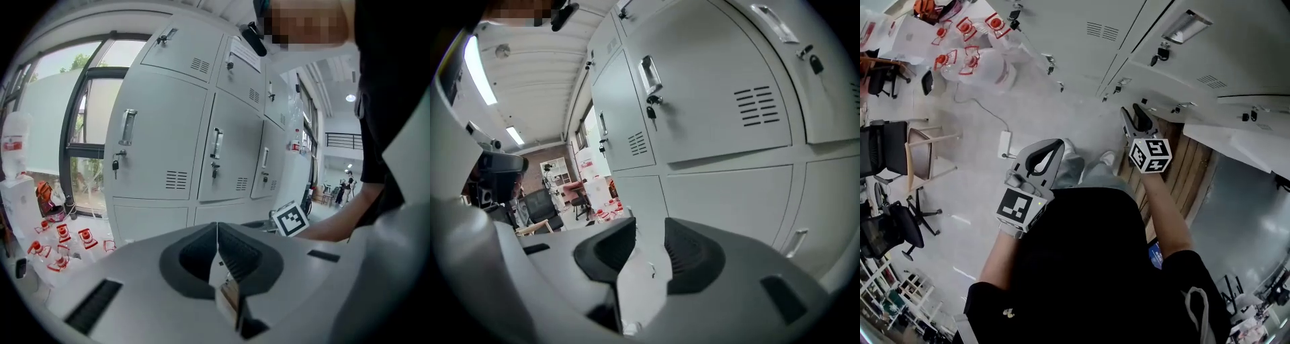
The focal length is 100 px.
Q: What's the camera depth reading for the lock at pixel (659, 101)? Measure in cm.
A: 19.5 cm.
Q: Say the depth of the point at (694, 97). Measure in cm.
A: 15.6 cm.
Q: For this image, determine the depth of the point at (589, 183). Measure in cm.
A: 137.6 cm.
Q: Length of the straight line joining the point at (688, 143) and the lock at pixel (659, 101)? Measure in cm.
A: 11.0 cm.
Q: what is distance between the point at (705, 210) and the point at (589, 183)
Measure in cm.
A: 151.9 cm.
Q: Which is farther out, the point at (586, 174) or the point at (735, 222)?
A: The point at (586, 174).
